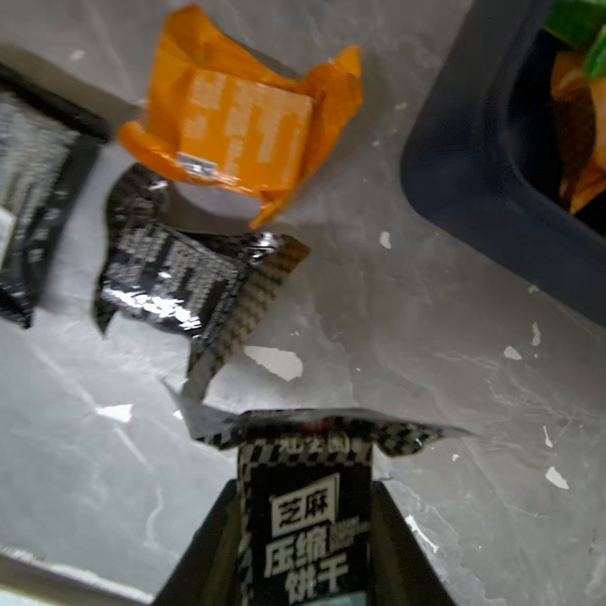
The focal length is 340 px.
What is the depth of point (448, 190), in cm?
10.9
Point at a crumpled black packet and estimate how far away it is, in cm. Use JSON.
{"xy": [181, 284], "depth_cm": 12.3}
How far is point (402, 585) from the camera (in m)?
0.055
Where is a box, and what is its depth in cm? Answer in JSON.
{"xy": [487, 172], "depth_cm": 9.1}
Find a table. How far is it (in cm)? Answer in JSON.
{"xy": [487, 499], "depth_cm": 17.6}
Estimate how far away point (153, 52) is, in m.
0.128
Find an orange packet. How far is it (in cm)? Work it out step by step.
Location: (239, 127)
Opposite edges: (151, 72), (332, 148)
Size in the image = √((332 - 151)² + (148 - 72)²) = 196 px
True size ≈ 6.6 cm
Distance from the camera = focal length × true size / size in the image = 340 × 6.6 / 196 = 11.4 cm
